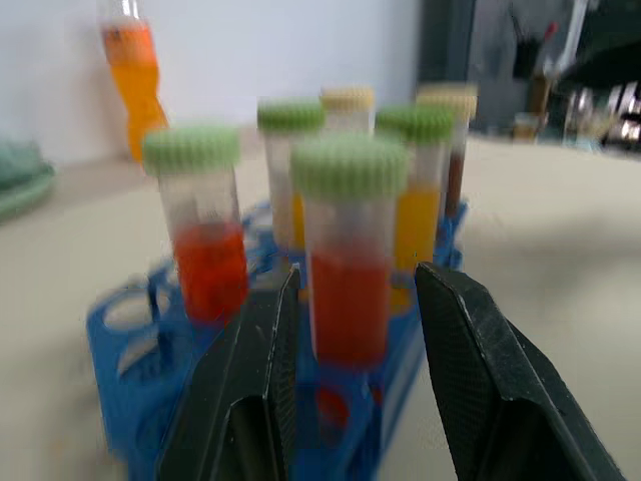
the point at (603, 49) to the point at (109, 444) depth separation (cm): 10
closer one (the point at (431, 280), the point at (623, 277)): point at (431, 280)
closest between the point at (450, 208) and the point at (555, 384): point at (555, 384)
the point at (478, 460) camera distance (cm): 6
